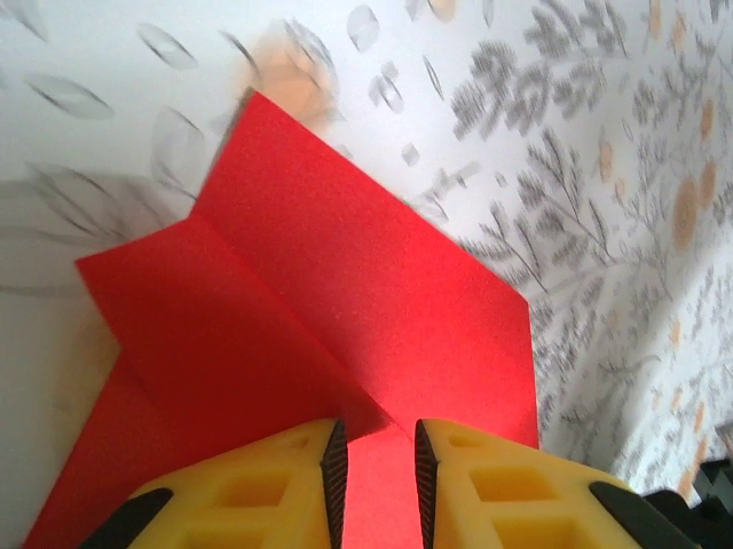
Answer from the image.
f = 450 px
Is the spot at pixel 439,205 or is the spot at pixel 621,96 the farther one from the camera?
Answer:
I'd go with the spot at pixel 621,96.
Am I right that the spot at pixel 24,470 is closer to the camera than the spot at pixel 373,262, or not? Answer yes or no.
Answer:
Yes
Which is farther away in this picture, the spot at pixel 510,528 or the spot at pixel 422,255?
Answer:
The spot at pixel 422,255 is deeper.
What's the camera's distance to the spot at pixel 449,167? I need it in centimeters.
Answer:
The depth is 11.0 cm.
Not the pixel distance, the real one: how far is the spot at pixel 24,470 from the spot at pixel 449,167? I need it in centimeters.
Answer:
~9.9 cm
